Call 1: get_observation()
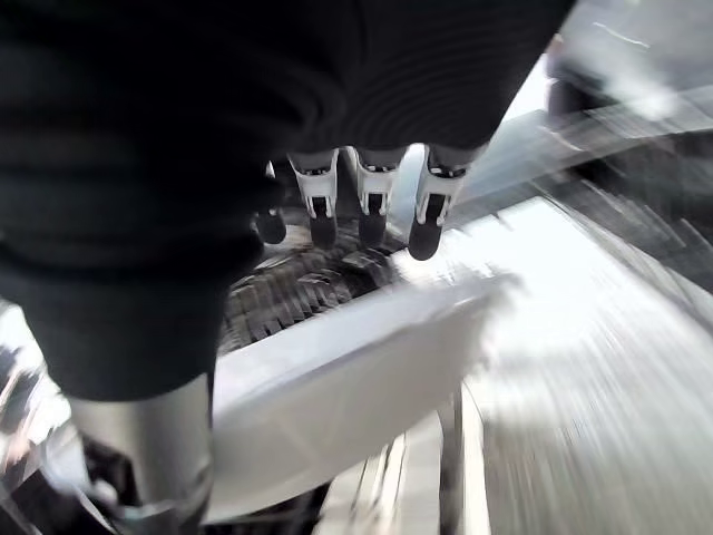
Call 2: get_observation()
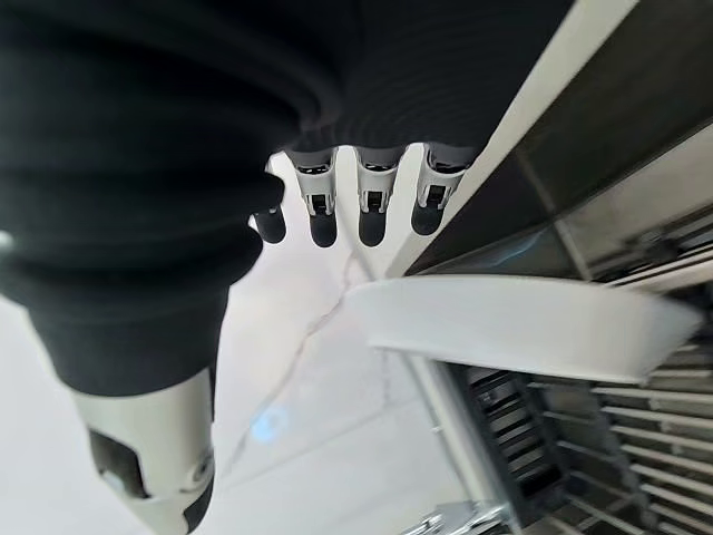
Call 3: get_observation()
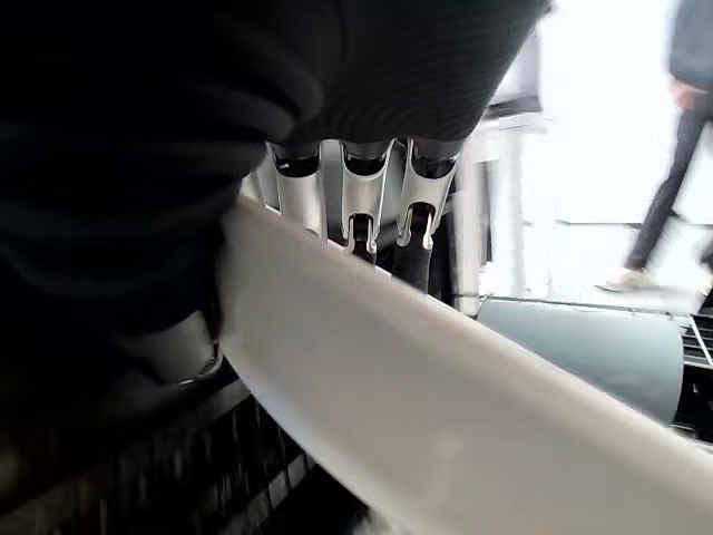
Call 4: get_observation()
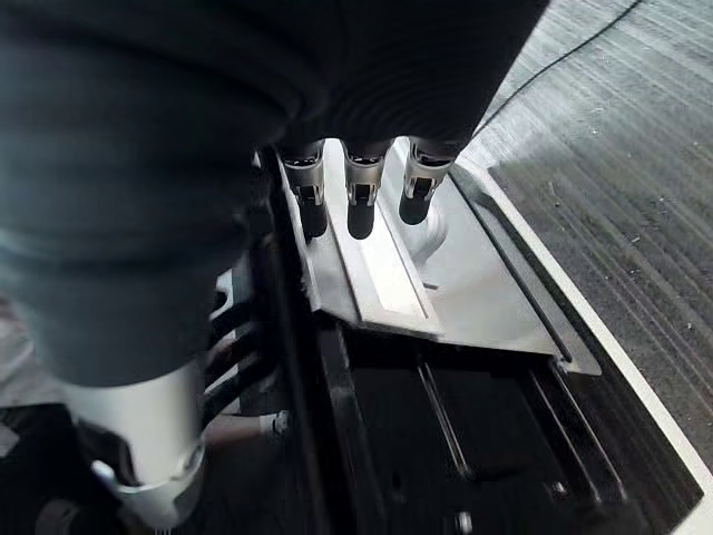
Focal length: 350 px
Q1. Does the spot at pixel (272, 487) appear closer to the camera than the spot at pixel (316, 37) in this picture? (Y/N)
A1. N.

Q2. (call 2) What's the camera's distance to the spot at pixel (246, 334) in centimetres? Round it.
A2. ~57cm.

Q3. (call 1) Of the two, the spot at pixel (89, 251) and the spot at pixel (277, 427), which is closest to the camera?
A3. The spot at pixel (89, 251).

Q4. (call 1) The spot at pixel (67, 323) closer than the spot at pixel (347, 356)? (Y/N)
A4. Y.

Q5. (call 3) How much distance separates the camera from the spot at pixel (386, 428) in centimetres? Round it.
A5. ~8cm.

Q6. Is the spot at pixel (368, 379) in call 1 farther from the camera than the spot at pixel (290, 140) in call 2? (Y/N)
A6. Y.

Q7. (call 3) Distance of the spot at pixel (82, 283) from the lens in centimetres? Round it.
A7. ~7cm.

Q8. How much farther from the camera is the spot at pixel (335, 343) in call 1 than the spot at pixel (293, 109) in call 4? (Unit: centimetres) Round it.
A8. 7cm.

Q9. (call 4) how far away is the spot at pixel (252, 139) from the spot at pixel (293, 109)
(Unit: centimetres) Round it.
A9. ~1cm.

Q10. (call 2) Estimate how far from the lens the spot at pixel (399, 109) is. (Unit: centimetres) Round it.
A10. ~8cm.

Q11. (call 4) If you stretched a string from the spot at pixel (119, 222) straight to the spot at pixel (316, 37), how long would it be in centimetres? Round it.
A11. ~4cm.

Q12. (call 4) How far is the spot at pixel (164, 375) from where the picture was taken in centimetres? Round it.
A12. ~7cm.

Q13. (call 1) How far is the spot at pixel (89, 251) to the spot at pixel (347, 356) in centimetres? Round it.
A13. ~9cm.

